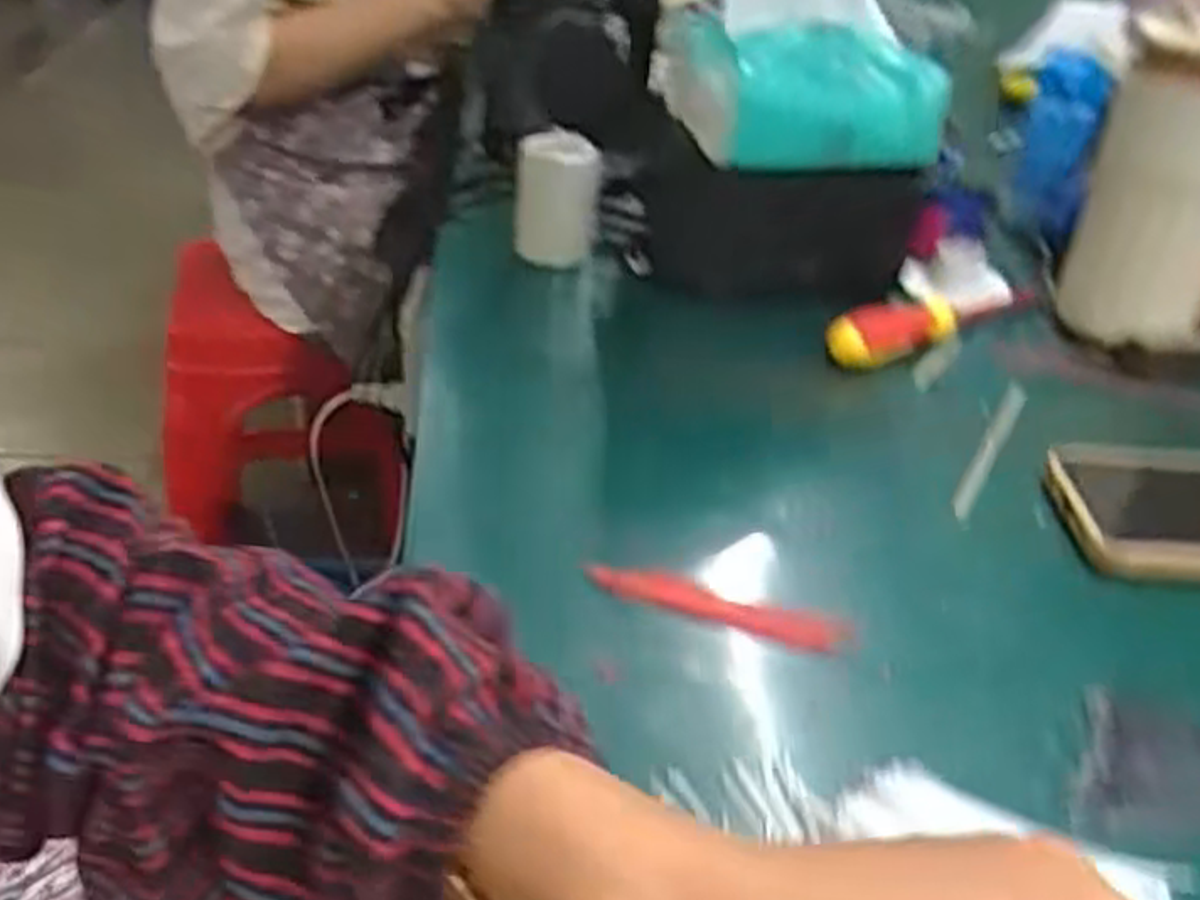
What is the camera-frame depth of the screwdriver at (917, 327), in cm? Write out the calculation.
Opposite edges: (826, 350), (1032, 292)
Physical size across the view ≈ 11.7 cm
Apparent size = √((1032 − 826)² + (350 − 292)²) = 214 px
Focal length ≈ 1140 px
Depth = focal length × physical size ÷ apparent size = 1140 × 11.7 ÷ 214 = 62.3 cm
